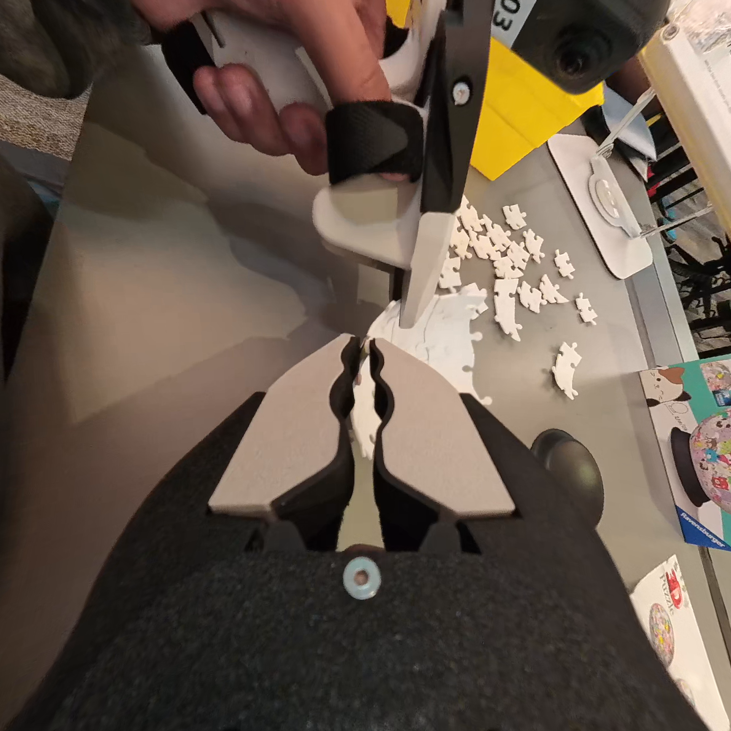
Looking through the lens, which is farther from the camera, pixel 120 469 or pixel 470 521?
pixel 120 469

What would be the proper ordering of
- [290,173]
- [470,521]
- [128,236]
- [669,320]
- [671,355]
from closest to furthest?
[470,521] → [128,236] → [290,173] → [671,355] → [669,320]

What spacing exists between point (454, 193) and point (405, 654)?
0.447 ft

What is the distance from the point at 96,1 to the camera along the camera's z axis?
0.12 meters

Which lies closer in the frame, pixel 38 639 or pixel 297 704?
pixel 297 704

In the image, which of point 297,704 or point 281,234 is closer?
point 297,704

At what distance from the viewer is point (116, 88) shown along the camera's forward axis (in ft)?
0.58

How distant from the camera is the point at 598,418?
317 mm

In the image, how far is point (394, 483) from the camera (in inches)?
2.69

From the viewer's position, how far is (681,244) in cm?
265.3

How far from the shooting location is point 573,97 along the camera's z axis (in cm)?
25.7

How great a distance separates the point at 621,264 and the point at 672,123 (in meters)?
0.16

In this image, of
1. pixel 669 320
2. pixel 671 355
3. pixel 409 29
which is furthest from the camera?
pixel 669 320

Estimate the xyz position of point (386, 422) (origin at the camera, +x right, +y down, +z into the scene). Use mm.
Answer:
(6, 16, 86)

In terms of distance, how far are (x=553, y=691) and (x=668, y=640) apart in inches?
15.92

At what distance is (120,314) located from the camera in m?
0.15

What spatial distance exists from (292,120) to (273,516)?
5.88 inches

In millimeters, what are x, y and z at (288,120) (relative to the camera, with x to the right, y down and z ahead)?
(-33, -103, 130)

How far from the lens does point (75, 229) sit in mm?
151

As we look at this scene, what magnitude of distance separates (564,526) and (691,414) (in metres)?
0.42

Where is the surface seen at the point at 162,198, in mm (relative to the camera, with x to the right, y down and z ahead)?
(-115, -94, 174)

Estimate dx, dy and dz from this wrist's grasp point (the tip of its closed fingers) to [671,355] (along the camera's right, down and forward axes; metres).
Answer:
(0.440, -0.005, 0.297)

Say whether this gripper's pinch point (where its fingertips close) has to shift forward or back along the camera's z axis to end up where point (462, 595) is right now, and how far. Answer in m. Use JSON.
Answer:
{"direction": "back", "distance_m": 0.096}

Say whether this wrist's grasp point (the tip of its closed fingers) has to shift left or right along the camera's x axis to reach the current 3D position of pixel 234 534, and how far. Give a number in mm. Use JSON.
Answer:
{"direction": "left", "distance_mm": 24}

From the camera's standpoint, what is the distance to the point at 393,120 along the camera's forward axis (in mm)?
110

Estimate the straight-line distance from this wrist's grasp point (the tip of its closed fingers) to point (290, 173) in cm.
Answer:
15.5

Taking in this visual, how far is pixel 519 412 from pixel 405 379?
0.21 metres
